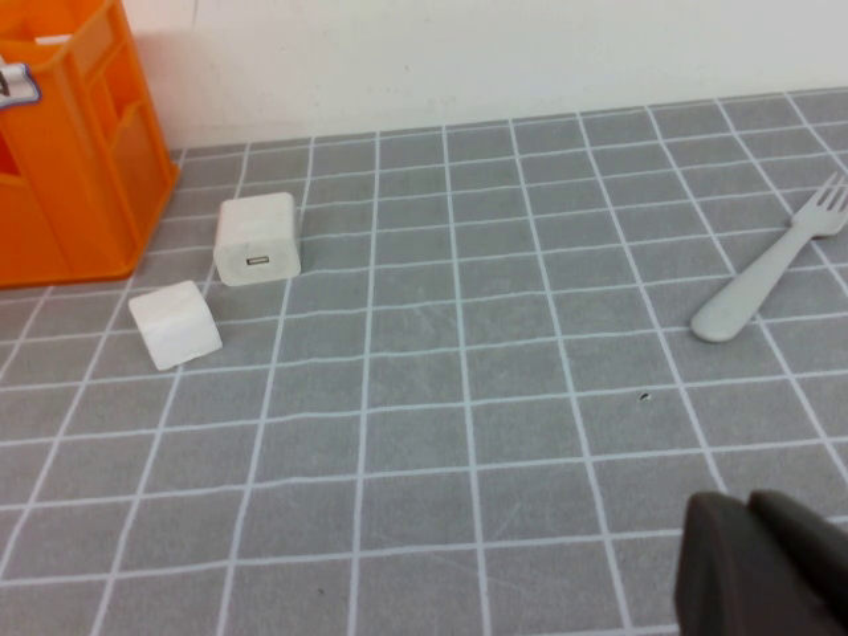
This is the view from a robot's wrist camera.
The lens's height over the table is 0.270 meters.
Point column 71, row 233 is 0.037 meters above the table.
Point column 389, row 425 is 0.000 meters above the table.
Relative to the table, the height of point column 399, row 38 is 0.070 meters.
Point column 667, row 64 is 0.030 meters above the table.
